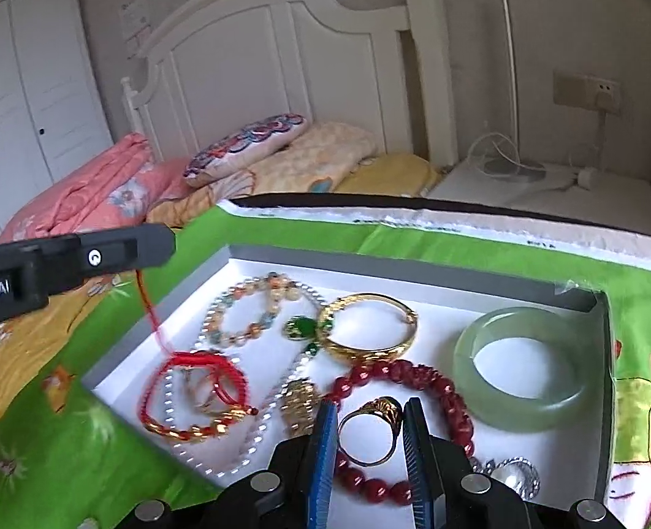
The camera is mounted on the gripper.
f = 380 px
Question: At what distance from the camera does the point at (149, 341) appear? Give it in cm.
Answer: 25.9 cm

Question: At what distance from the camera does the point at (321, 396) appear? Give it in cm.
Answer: 19.5 cm

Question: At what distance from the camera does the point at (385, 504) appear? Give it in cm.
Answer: 13.5 cm

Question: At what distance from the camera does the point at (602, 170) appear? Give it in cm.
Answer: 74.1 cm

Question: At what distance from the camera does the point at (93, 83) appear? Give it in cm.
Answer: 174.5 cm

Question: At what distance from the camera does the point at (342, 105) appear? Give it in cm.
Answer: 105.9 cm

